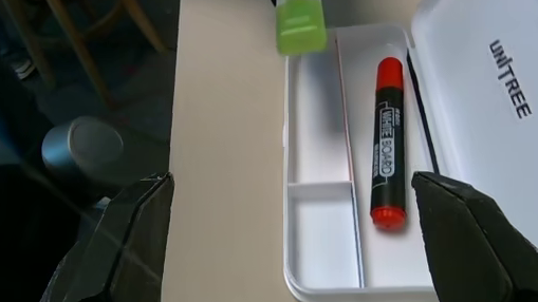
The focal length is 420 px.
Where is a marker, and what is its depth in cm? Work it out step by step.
Position in the image: (388, 185)
Edges: (373, 143), (403, 143)
Apparent span = 403 − 373 = 30 px
Actual span ≈ 1.6 cm
Depth = focal length × actual span / apparent span = 420 × 1.6 / 30 = 22.4 cm
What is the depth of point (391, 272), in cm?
20.1
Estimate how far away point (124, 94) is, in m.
1.40
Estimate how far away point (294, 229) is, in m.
0.23
